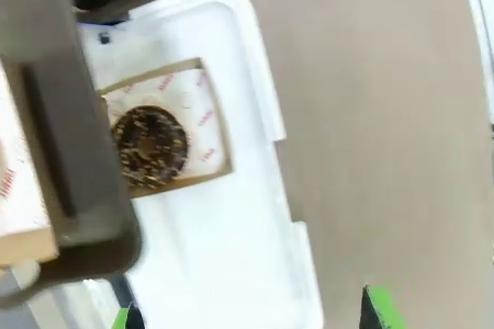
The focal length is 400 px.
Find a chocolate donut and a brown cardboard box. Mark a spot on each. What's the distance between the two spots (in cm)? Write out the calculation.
Chocolate donut: at (149, 136), depth: about 43.0 cm
Brown cardboard box: at (35, 245), depth: about 23.2 cm
Offset across the image: about 10.2 cm
Depth offset = 43.0 - 23.2 = 19.8 cm
Distance = sqrt(offset across the image^2 + depth offset^2) = sqrt(10.2^2 + 19.8^2) = 22.3 cm
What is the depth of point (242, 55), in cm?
40.8
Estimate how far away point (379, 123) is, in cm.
41.5
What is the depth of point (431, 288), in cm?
46.9
